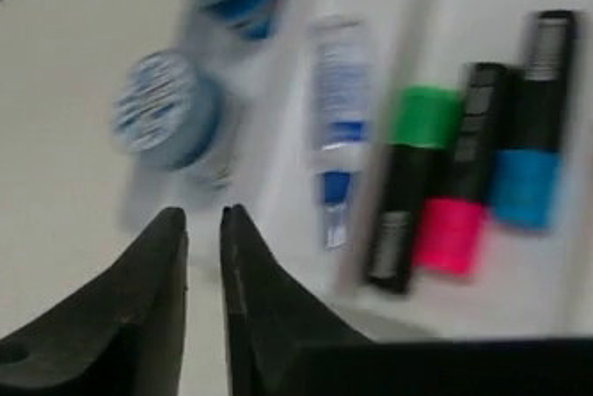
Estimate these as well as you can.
- open gripper how much for the pink cap at (x=448, y=240)?
A: 3 cm
B: 5 cm
- A
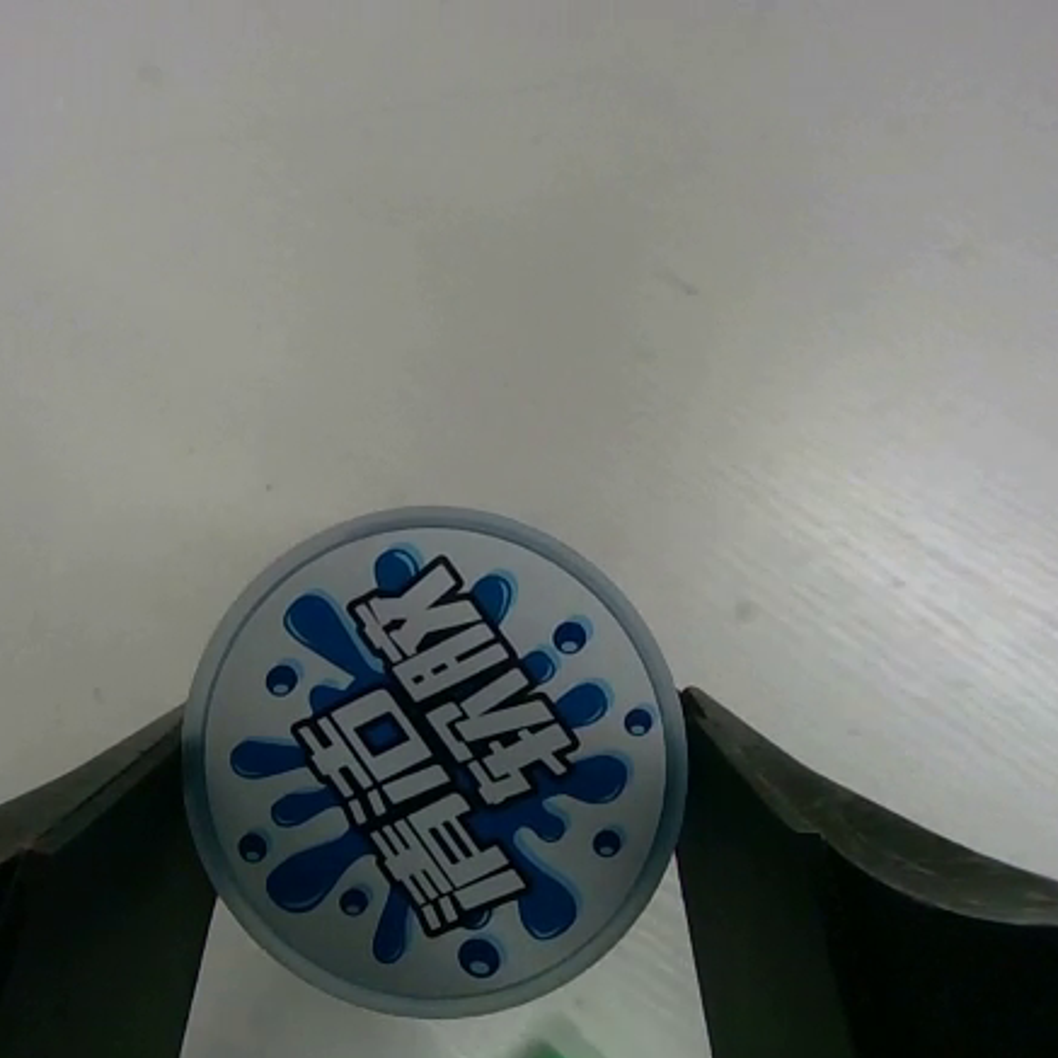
- open gripper how much for the blue splash lid at (x=434, y=725)?
A: 6 cm
B: 4 cm
- A
